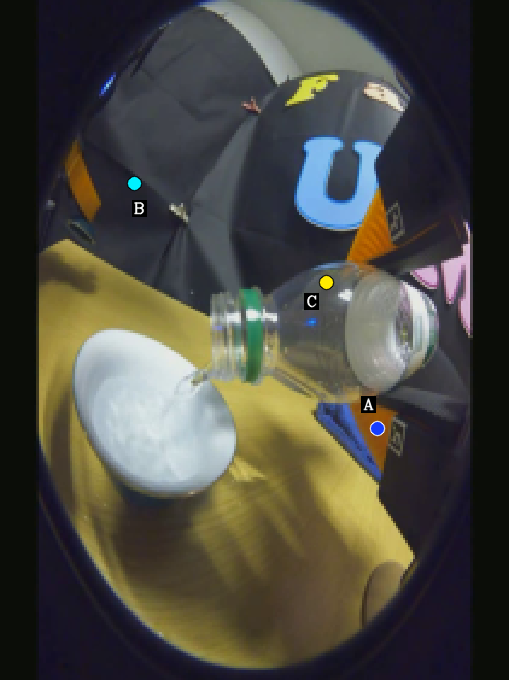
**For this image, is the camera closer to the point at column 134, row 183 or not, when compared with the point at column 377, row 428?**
Nope.

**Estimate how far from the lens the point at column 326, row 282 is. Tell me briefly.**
Estimated at 0.085 meters.

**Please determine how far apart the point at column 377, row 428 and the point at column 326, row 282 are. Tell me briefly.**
Roughly 0.075 meters in a straight line.

